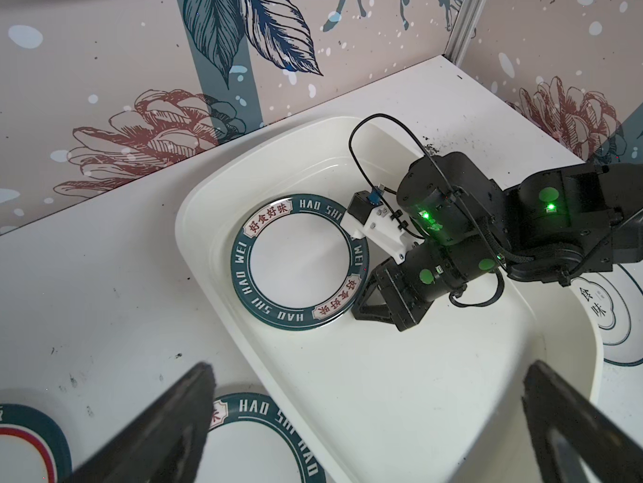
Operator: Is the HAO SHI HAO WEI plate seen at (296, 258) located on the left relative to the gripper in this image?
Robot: yes
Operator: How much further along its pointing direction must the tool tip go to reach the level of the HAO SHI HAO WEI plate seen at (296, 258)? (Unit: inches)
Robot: 11.3
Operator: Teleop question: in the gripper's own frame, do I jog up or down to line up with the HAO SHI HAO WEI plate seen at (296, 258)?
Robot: down
